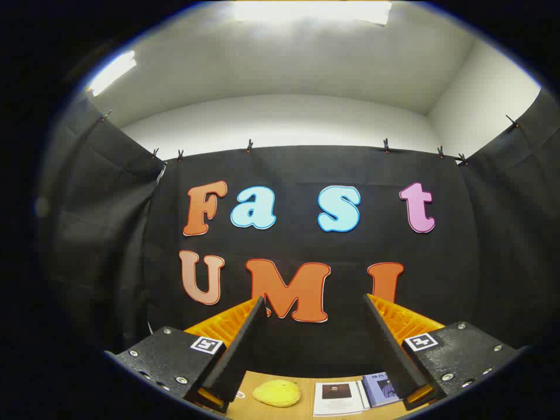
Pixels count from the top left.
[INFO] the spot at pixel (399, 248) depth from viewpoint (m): 0.70
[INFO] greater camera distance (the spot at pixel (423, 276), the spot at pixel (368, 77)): spot at pixel (368, 77)
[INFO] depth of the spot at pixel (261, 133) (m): 1.89
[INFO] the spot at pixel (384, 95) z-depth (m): 1.80
